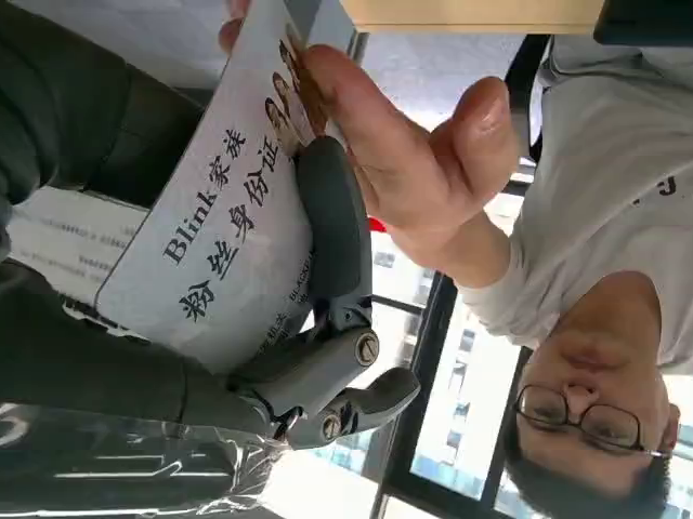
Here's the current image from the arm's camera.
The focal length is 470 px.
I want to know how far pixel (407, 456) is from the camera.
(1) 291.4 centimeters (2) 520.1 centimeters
1
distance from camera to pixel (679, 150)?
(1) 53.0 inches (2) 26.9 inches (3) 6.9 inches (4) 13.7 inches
2
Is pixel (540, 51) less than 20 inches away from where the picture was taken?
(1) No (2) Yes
1
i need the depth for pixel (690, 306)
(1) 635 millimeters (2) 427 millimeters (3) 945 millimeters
1
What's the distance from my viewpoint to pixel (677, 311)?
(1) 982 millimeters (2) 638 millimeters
2
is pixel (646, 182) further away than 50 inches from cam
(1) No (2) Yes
1
